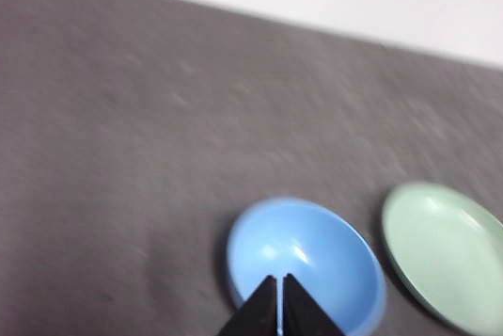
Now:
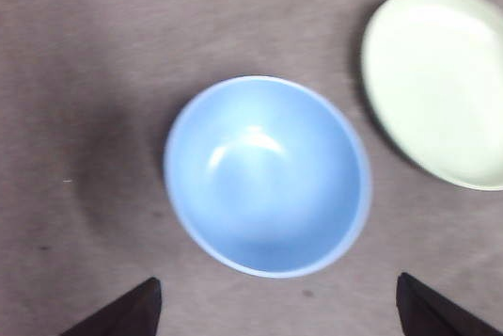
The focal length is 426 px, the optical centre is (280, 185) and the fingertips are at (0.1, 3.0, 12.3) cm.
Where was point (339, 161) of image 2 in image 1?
[361, 276]
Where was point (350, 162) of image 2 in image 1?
[370, 277]
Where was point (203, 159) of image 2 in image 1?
[255, 256]
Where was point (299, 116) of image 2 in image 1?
[332, 240]
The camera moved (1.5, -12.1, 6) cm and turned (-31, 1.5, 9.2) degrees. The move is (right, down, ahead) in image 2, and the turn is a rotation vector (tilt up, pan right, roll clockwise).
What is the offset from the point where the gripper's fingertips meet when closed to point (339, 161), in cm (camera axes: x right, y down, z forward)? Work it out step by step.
In image 1: (361, 276)
Lens distortion: small
Without the rotation = (361, 276) rotated by (31, -1.5, -9.2) degrees = (347, 26)
Shift in y = 26 - 161 = -135 px
Pixels from centre = 26 - 185 = -159 px
Depth = (focal length × move down - pixels from centre × move ahead) / shift = (426 × (-12.1) - (-159) × 6) / (-135) = (-5154.6 - (-954)) / (-135) = -4200.6 / (-135) = 31.1 cm
Right of the camera = (x - centre x) × depth / focal length = (339 - 280) × 31.1 / 426 = 4.3 cm
Down from the camera = (y - centre y) × depth / focal length = (161 - 185) × 31.1 / 426 = -1.8 cm
Offset = (right, down, depth) - fingertips = (4.3, -1.8, 31.1) - (0.1, 3.0, 12.3) = (4.2, -4.8, 18.8) cm
Would closing now pinch that exact spot? no
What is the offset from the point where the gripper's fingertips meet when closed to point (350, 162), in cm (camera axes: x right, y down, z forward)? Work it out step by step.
In image 1: (370, 277)
Lens distortion: small
Without the rotation = (370, 277) rotated by (31, -1.5, -9.2) degrees = (356, 25)
Shift in y = 25 - 162 = -137 px
Pixels from centre = 25 - 185 = -160 px
Depth = (focal length × move down - pixels from centre × move ahead) / shift = (426 × (-12.1) - (-160) × 6) / (-137) = (-5154.6 - (-960)) / (-137) = -4194.6 / (-137) = 30.6 cm
Right of the camera = (x - centre x) × depth / focal length = (350 - 280) × 30.6 / 426 = 5.0 cm
Down from the camera = (y - centre y) × depth / focal length = (162 - 185) × 30.6 / 426 = -1.7 cm
Offset = (right, down, depth) - fingertips = (5.0, -1.7, 30.6) - (0.1, 3.0, 12.3) = (4.9, -4.7, 18.3) cm
Would closing now pinch that exact spot? no
